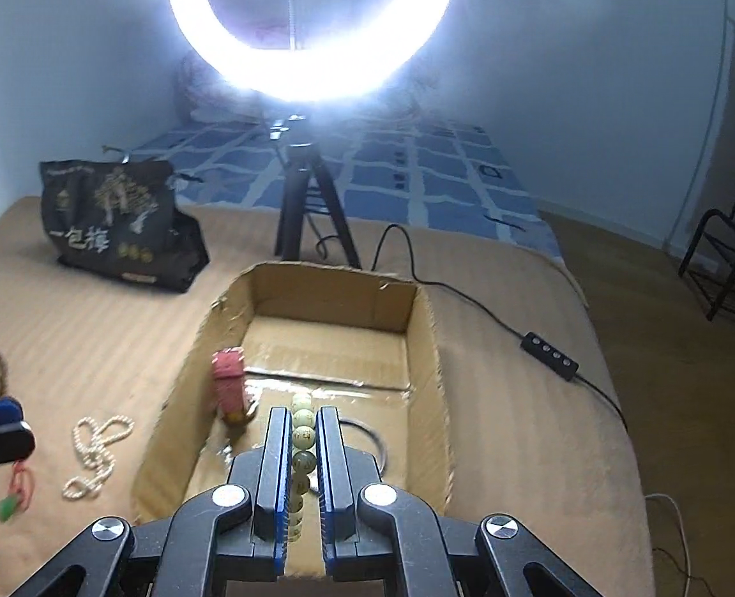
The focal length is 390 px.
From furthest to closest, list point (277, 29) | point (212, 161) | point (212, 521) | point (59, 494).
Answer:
point (212, 161) > point (277, 29) > point (59, 494) > point (212, 521)

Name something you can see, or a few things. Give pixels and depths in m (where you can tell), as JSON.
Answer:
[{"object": "pale bead bracelet", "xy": [302, 442]}, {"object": "open cardboard box", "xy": [430, 340], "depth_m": 0.308}, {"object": "white pearl necklace", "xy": [98, 449]}, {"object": "red strap", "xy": [227, 382], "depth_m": 0.249}, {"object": "tripod", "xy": [308, 200]}, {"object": "black bag", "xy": [123, 225], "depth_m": 0.371}]

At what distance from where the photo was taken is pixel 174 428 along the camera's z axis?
0.222 meters

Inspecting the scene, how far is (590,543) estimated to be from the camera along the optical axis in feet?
0.760

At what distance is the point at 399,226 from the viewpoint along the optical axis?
0.571 metres

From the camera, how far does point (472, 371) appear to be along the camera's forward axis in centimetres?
36.4

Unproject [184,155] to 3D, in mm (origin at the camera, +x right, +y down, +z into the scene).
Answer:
(-412, -341, 800)

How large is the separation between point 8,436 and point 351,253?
1.215ft

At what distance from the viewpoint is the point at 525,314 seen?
17.70 inches

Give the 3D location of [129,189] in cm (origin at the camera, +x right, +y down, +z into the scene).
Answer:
(-24.7, -12.0, 35.0)

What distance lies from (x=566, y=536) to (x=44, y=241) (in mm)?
744

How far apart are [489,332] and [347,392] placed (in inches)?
7.13

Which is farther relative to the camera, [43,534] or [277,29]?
[277,29]

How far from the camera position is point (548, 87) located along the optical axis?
1305 mm

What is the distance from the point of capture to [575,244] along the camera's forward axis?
1.434 m

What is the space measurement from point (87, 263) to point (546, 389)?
542mm

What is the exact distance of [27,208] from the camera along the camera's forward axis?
0.506 metres

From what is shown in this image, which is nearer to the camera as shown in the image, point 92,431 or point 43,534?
point 43,534
